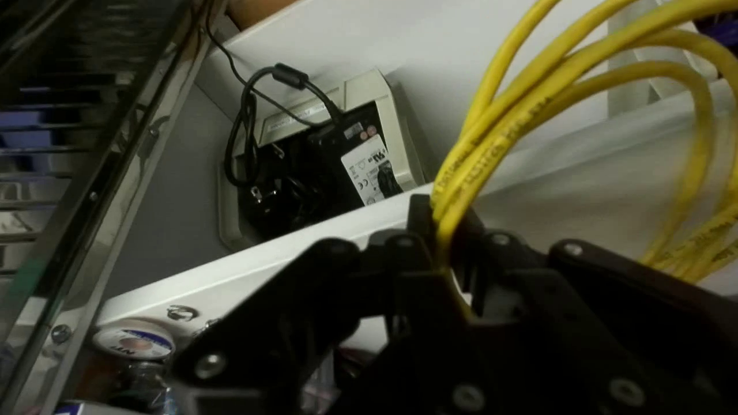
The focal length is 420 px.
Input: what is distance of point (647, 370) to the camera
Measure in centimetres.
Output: 7.9 centimetres.
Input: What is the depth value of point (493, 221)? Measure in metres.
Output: 0.198 metres.
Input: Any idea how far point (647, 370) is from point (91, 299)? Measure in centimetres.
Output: 30.3 centimetres.
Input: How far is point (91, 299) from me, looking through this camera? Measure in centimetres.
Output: 27.2 centimetres.
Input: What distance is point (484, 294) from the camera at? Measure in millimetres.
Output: 130 millimetres.
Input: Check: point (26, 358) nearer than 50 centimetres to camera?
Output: Yes.
